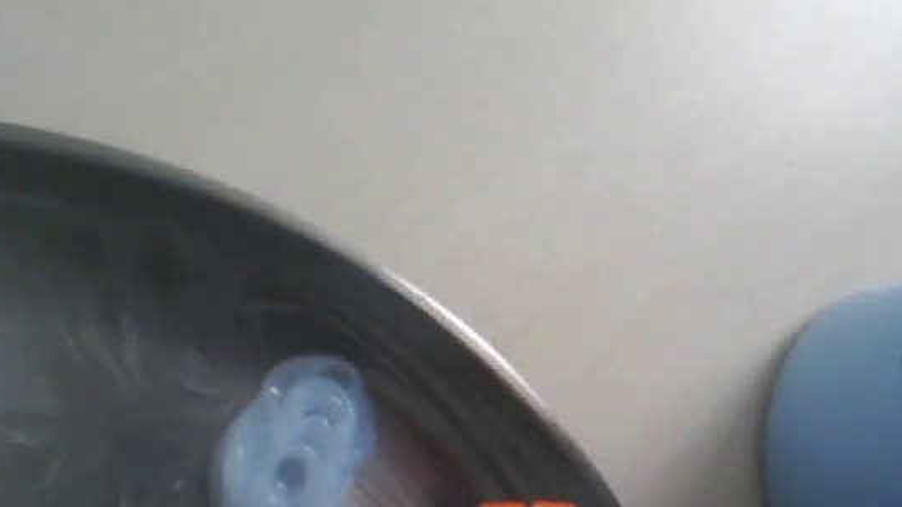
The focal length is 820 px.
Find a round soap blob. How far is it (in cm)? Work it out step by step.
Location: (288, 460)
Edges: (236, 417), (343, 496)
Span in pixels = √((343 − 236)² + (496 − 417)²) = 133 px
True span ≈ 2.3 cm
Depth = focal length × true span / span in pixels = 820 × 2.3 / 133 = 14.2 cm
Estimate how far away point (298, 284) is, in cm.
14.4
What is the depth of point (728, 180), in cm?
19.3
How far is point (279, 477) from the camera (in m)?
0.145
